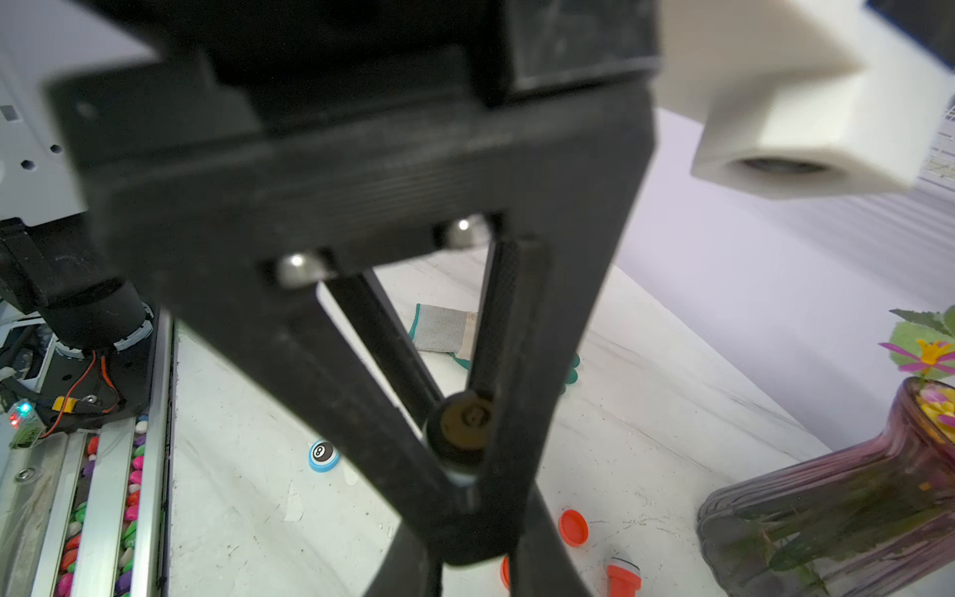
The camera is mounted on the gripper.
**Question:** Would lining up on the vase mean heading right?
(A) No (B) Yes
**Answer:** B

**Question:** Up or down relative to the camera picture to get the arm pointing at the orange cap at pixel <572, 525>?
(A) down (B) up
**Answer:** A

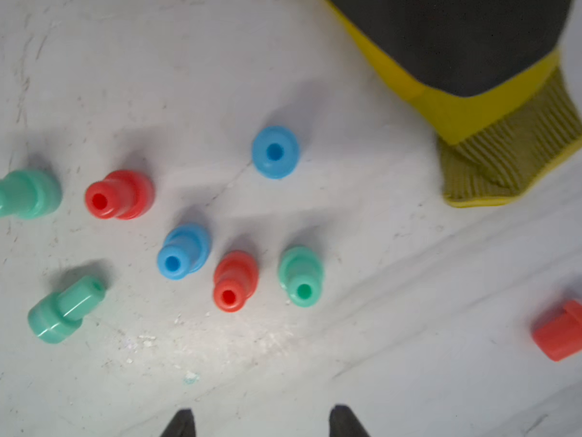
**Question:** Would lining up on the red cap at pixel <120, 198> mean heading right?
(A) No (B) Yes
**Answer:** A

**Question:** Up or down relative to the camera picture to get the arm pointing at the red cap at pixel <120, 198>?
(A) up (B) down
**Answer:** A

